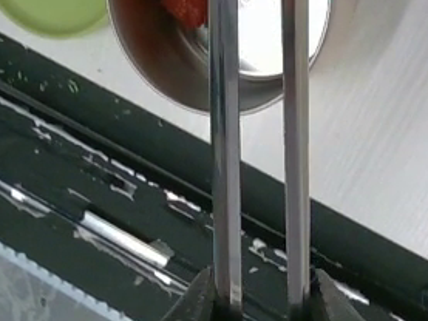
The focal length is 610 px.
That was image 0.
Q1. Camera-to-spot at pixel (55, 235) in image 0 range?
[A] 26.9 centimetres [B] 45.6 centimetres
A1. B

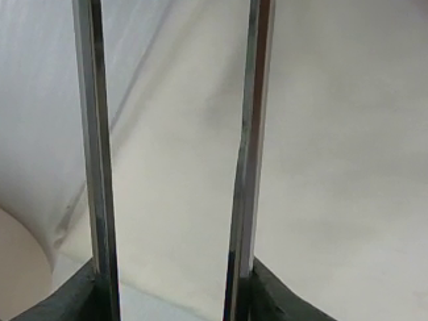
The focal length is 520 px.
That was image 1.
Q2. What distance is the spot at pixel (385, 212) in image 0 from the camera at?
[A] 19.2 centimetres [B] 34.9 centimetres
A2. B

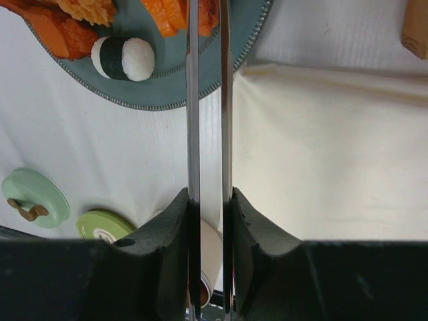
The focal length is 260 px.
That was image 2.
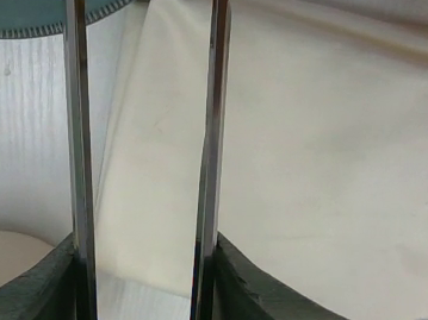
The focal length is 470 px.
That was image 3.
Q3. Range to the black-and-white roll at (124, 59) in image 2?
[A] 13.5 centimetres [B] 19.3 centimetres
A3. B

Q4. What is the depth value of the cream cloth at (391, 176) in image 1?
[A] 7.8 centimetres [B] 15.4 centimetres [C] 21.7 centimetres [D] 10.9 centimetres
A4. C

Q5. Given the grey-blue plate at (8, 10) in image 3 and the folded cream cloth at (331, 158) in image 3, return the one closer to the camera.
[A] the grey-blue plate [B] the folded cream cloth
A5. A

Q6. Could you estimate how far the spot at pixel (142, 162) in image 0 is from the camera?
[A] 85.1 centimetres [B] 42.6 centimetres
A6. B

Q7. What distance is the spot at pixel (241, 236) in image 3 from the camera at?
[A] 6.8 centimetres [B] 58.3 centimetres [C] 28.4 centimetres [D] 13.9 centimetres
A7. C

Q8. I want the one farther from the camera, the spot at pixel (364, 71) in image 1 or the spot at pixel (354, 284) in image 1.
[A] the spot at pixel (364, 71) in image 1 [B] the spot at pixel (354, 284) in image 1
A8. B

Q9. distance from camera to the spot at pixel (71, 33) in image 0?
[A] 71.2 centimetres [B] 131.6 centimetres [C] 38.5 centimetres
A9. C

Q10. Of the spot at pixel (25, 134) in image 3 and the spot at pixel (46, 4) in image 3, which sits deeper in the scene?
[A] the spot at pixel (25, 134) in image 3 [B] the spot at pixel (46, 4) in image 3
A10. A

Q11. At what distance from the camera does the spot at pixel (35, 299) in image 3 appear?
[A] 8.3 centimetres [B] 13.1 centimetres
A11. A

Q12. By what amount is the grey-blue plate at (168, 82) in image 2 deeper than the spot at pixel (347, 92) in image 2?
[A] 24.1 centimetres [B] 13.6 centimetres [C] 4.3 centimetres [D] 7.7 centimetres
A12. C

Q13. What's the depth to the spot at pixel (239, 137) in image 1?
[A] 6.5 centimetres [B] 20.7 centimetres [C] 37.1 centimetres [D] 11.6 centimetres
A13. B

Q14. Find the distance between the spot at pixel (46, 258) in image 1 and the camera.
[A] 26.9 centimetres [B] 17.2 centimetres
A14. A

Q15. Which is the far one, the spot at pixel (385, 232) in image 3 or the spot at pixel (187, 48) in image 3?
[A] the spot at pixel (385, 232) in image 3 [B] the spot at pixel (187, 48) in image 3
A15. A

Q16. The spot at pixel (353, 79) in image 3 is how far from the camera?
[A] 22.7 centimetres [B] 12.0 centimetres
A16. A

